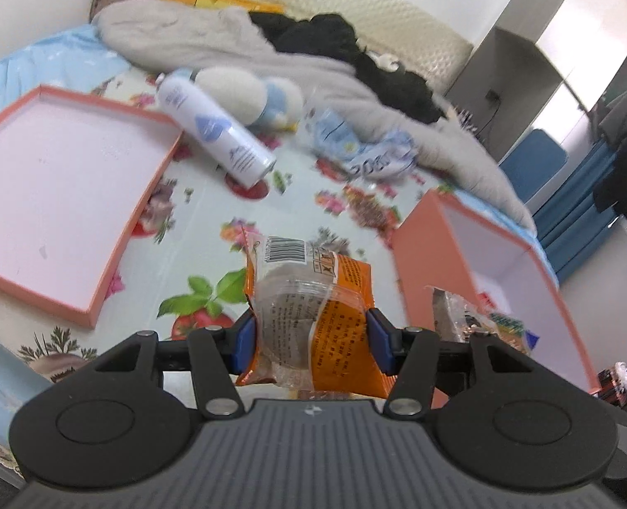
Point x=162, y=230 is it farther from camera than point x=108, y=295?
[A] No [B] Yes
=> B
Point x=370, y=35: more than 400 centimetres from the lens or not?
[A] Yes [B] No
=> B
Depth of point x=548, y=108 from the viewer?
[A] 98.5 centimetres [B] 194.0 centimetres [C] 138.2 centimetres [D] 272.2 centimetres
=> C
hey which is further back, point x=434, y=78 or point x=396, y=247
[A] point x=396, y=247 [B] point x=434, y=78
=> B
